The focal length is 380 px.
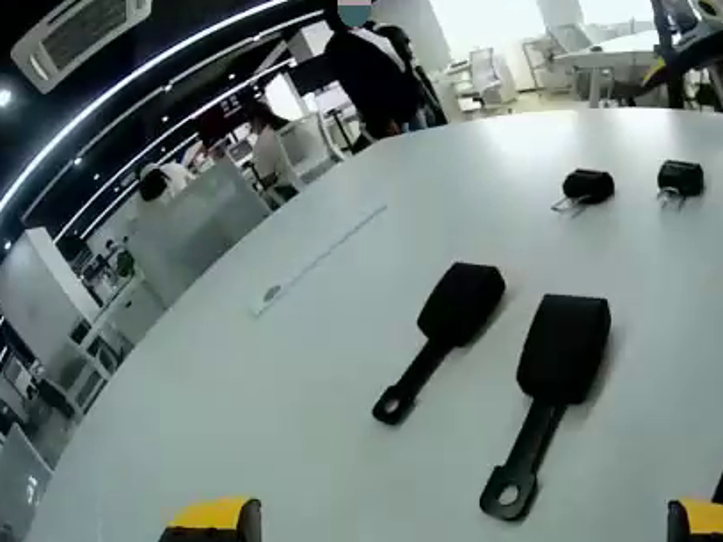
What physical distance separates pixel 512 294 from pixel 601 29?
3.127m

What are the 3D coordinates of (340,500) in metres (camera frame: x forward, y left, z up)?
(0.227, 0.023, -0.155)

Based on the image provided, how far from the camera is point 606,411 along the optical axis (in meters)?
0.172

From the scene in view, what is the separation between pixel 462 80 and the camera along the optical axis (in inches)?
147.34

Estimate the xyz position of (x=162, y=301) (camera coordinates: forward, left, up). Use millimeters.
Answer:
(1231, 732, -81)

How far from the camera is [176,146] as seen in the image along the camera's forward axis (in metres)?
5.373

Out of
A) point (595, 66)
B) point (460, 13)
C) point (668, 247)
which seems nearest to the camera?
point (668, 247)

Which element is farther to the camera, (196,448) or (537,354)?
(196,448)

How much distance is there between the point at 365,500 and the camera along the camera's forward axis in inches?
8.53

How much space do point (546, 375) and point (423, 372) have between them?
100 millimetres

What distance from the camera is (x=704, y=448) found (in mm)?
117

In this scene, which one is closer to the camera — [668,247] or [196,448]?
[668,247]

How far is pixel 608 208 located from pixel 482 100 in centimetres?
383.1

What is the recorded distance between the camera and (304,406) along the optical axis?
1.063 ft

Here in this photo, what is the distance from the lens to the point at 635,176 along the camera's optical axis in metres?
0.336

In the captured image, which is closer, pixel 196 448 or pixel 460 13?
pixel 196 448

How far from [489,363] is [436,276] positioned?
137mm

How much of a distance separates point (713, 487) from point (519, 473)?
111 millimetres

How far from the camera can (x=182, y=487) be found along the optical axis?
1.088ft

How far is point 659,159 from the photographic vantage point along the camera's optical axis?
0.341 meters

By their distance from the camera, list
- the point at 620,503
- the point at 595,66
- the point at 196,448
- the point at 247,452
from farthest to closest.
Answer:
1. the point at 595,66
2. the point at 196,448
3. the point at 247,452
4. the point at 620,503

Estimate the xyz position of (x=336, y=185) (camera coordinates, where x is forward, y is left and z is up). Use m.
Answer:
(0.886, 0.065, 0.202)

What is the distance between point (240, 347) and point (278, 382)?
0.451ft
